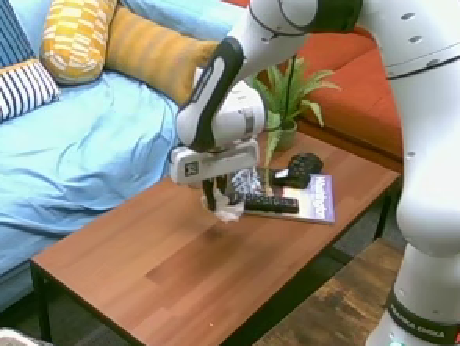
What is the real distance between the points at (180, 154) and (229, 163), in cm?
12.0
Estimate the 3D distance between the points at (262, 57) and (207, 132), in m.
0.174
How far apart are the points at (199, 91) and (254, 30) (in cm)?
15.1
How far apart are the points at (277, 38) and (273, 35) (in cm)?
0.9
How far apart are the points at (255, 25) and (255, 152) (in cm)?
41.0
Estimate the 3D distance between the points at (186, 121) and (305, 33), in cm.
26.2
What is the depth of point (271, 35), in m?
0.952
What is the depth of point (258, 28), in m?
0.959
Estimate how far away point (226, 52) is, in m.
0.994
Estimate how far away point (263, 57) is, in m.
0.976
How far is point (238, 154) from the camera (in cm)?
131.7
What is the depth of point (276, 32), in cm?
94.6
